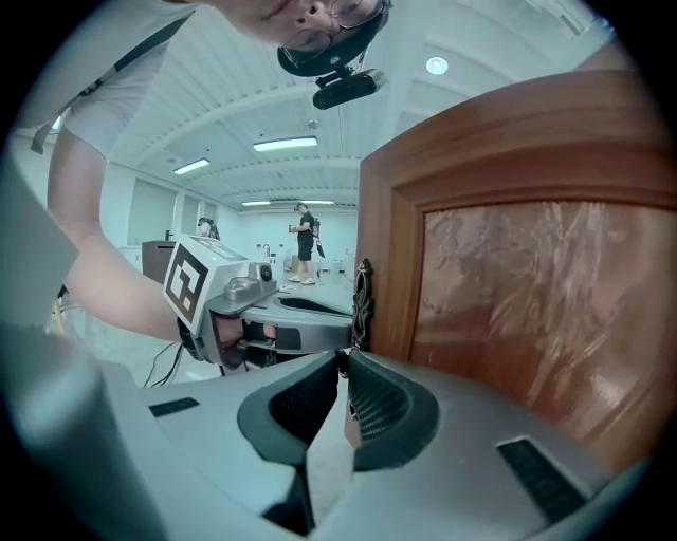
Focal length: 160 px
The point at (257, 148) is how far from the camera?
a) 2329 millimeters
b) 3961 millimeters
a) 2329 millimeters
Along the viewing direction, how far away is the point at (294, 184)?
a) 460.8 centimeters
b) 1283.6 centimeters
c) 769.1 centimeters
a) 460.8 centimeters
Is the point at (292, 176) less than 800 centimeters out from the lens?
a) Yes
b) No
a) Yes
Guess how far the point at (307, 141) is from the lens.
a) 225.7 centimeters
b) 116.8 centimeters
a) 225.7 centimeters
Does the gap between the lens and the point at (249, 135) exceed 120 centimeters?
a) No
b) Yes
b) Yes
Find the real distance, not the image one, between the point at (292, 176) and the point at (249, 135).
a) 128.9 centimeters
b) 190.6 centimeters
b) 190.6 centimeters
